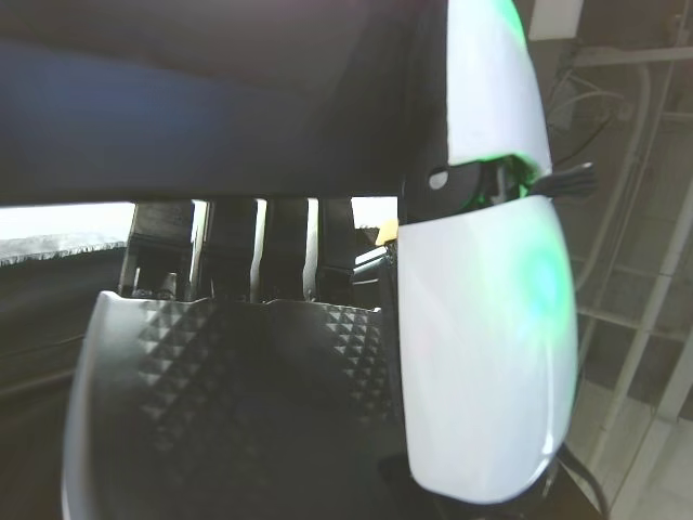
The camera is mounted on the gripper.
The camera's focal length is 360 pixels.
How much distance separates the camera from the point at (x=41, y=395)?

approximately 0.5 metres

Given the point at (x=600, y=23) and the point at (x=589, y=438), return the one closer to the camera.

the point at (x=600, y=23)

Which is at less depth: the point at (x=628, y=341) or the point at (x=59, y=228)?

the point at (x=59, y=228)

What's the camera's distance to the point at (x=606, y=115)?

approximately 1.9 metres

Judging from the image, how far is the point at (x=628, y=341) from the point at (x=628, y=264)?

approximately 0.5 metres

how far is it the point at (x=41, y=395) to the point at (x=606, y=115)

approximately 2.5 metres

Depth to the point at (x=628, y=264), please.

approximately 2.1 metres

